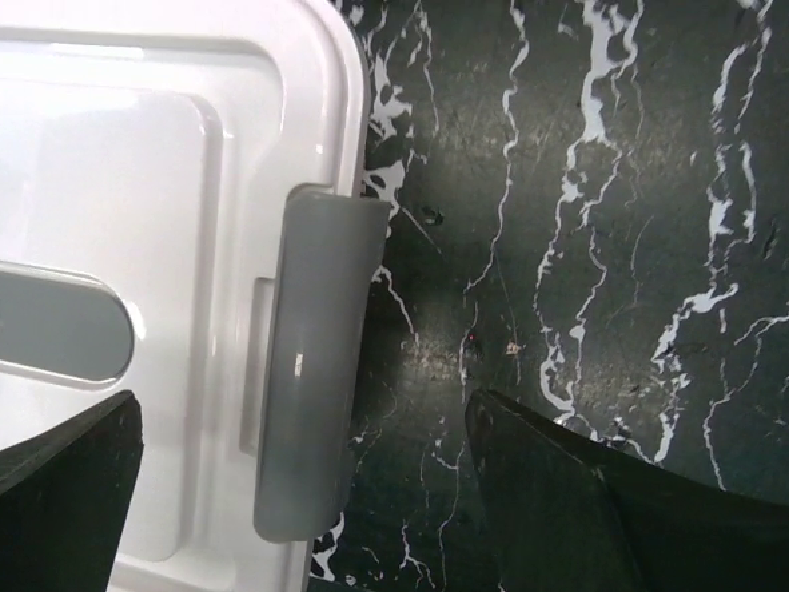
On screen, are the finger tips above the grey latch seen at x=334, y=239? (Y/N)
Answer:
N.
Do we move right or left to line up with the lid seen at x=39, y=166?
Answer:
That's left.
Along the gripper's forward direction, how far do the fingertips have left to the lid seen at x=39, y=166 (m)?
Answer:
0.068 meters more.
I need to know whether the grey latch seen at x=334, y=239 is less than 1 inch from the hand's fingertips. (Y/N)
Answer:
N
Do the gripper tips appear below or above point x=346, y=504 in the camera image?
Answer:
The gripper tips appear above point x=346, y=504 in the camera image.
